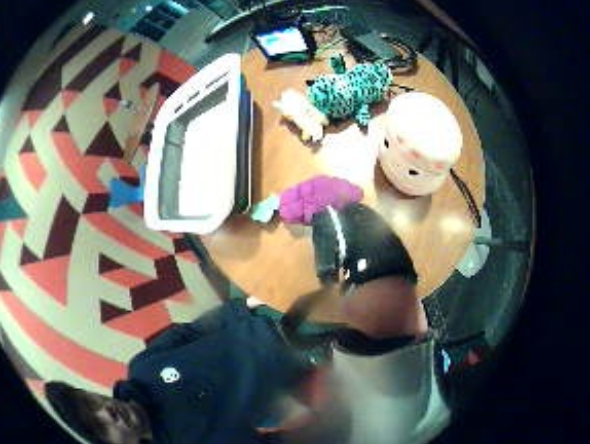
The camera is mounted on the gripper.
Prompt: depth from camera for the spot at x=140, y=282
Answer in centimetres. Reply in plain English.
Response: That's 89.9 cm.

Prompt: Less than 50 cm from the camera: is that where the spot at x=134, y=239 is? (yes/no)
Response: No.

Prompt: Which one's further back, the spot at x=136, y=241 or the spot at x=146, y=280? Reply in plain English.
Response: The spot at x=136, y=241 sits farther back.

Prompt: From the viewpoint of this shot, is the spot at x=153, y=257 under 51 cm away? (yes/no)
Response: No.

